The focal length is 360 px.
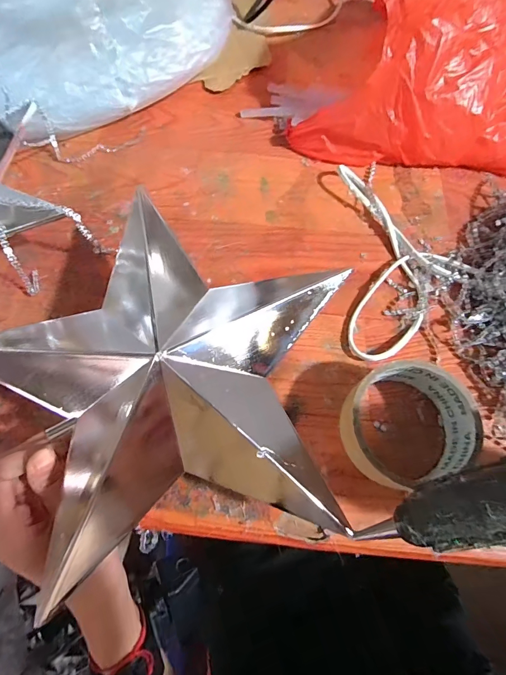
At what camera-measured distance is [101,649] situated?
23.3cm

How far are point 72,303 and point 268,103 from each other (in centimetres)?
30.4

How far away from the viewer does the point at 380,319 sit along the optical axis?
312mm

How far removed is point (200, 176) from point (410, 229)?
0.215 metres

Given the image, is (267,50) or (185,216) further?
(267,50)

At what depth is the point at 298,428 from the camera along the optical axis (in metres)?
0.281

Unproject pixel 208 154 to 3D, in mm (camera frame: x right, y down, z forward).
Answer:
(-47, -192, 379)

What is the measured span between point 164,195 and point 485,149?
12.62 inches

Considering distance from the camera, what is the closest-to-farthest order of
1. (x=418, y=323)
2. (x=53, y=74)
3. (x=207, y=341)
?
(x=207, y=341) < (x=418, y=323) < (x=53, y=74)

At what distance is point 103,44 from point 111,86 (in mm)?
32

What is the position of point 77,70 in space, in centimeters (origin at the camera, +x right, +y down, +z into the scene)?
(-16.8, -25.5, 34.5)

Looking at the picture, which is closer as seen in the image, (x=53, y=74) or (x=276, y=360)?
(x=276, y=360)

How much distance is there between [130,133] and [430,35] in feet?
0.972

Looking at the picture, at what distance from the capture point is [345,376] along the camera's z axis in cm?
29.4

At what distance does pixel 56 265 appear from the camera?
331mm

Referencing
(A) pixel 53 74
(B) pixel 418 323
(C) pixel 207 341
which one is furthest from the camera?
(A) pixel 53 74

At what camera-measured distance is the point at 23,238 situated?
33.8 centimetres

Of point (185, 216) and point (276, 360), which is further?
point (185, 216)

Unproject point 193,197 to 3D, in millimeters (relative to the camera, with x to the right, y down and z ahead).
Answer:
(-59, -140, 360)

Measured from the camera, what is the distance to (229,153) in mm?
378

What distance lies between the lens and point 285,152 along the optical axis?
1.247 ft

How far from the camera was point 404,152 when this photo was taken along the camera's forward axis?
35.9 cm

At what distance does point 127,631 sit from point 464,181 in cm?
48.9
